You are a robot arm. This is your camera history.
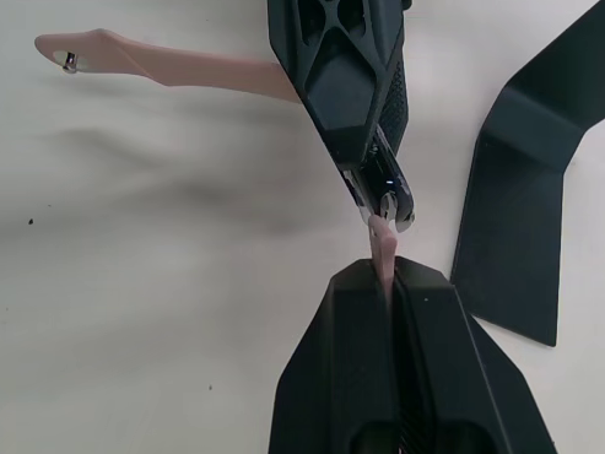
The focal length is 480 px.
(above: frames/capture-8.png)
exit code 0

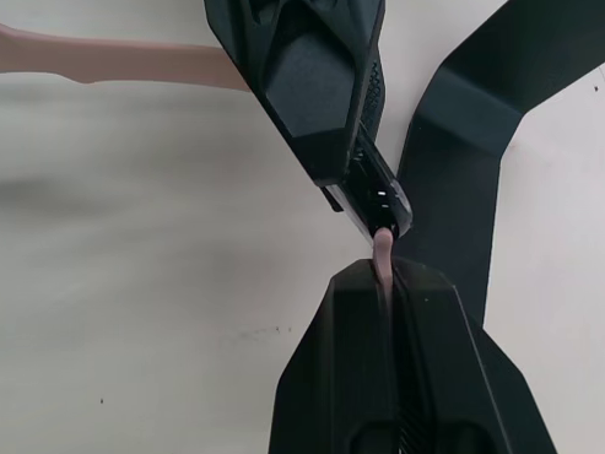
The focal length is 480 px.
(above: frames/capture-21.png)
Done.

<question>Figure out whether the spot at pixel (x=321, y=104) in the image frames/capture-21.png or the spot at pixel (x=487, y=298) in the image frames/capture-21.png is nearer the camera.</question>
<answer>spot at pixel (x=321, y=104) in the image frames/capture-21.png</answer>
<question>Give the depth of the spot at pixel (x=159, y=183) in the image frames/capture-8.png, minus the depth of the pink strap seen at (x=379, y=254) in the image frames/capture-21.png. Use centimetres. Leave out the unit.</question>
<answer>8.4</answer>
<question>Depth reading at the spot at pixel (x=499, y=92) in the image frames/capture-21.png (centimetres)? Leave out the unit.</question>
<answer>22.6</answer>
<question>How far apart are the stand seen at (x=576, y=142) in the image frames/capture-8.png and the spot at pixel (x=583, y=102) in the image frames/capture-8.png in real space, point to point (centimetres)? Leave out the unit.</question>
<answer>2.5</answer>
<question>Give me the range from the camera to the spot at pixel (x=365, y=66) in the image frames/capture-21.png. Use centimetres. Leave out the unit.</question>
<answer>7.6</answer>
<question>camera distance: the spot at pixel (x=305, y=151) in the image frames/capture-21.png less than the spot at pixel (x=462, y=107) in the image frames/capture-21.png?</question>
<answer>Yes</answer>
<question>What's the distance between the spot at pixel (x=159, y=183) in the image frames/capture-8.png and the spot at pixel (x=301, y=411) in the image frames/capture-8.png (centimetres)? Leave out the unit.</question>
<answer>12.5</answer>
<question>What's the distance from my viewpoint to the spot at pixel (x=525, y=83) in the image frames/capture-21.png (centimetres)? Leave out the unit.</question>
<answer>21.7</answer>
